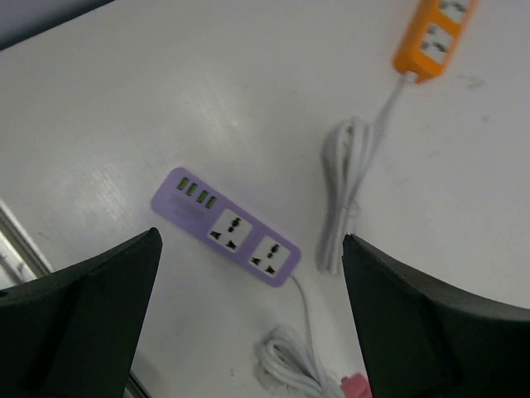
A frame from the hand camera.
Operator: How far must the fingertips go to be at the lilac strip located at [228, 228]? No need to be exact.
Robot: 7 inches
